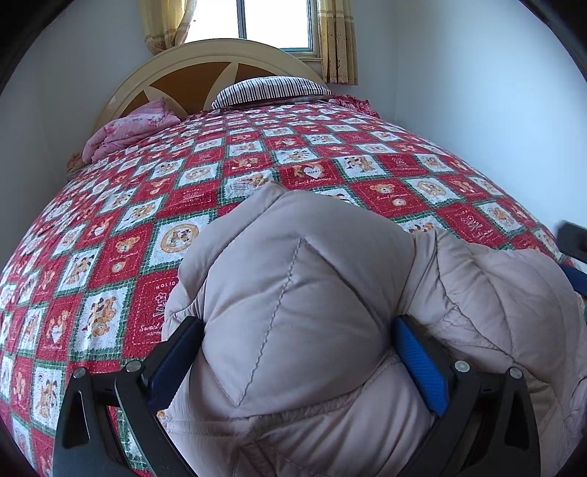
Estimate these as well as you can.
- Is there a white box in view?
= no
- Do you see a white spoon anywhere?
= no
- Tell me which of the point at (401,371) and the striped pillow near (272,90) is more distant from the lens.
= striped pillow near (272,90)
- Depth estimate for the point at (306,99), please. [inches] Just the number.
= 40.0
